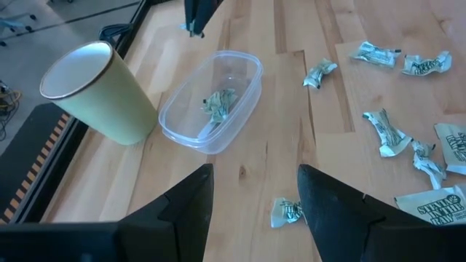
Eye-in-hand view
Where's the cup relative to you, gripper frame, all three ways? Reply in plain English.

16.5 cm to the left, 1.9 cm up and 15.5 cm forward in the gripper frame.

